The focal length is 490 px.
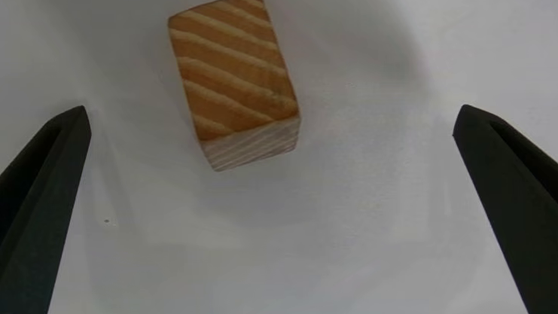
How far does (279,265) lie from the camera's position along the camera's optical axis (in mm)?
173

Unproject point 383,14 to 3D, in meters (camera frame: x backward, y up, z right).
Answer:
(-0.136, 0.040, 0.029)

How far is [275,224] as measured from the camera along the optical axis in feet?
0.54

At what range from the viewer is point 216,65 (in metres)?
0.12

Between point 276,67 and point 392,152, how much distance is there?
0.06m

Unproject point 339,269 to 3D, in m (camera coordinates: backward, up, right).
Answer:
(-0.181, -0.041, 0.022)

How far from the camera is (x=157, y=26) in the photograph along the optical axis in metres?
0.12

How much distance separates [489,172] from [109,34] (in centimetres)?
9.8

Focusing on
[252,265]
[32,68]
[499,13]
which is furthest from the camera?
[252,265]

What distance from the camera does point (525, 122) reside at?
0.17 m

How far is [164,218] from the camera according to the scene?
15.3cm

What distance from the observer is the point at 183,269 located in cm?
16.5

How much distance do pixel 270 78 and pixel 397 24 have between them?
4.6 centimetres

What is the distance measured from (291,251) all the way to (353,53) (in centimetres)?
7.2

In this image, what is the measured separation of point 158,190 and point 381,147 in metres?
0.07

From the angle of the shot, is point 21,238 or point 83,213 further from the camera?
point 83,213

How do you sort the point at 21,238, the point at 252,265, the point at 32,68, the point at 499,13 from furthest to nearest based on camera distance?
the point at 252,265
the point at 499,13
the point at 32,68
the point at 21,238

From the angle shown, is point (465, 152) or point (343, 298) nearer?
point (465, 152)

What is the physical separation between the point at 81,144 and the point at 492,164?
0.10 m

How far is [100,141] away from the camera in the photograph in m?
0.14

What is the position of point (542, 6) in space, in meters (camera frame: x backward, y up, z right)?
(-0.146, 0.044, 0.077)

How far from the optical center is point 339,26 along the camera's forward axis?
5.32 inches

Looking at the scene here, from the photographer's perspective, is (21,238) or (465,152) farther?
(465,152)
